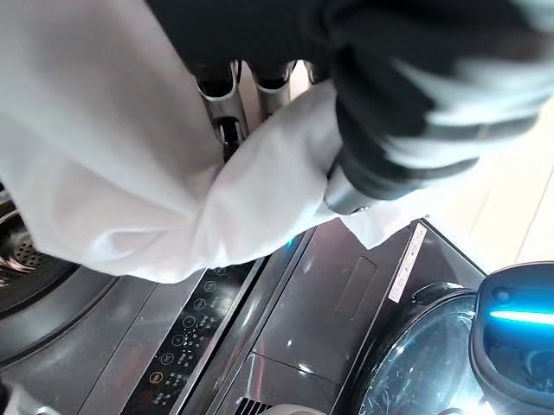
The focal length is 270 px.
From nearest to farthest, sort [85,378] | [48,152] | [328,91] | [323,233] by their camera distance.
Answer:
[328,91], [48,152], [85,378], [323,233]

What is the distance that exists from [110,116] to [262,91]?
6.7 centimetres

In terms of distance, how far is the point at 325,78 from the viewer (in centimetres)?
9.0

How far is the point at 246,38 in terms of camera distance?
0.063 meters

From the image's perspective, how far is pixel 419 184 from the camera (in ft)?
0.240

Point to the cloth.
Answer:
(113, 156)

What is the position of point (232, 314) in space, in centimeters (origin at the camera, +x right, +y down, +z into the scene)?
(-6.5, 11.9, 35.3)

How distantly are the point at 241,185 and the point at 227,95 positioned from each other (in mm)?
34

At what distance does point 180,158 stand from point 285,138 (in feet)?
0.189

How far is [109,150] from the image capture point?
0.112m

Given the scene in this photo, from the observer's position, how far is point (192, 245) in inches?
4.73

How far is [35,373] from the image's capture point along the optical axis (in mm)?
280

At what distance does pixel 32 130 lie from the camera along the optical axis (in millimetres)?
112

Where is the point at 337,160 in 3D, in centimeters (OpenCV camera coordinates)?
(1.8, -2.0, 8.8)

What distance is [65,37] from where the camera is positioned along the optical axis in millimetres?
109

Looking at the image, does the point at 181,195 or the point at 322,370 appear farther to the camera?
the point at 322,370

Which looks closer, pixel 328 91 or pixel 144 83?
pixel 328 91

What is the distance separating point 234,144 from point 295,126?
43 mm
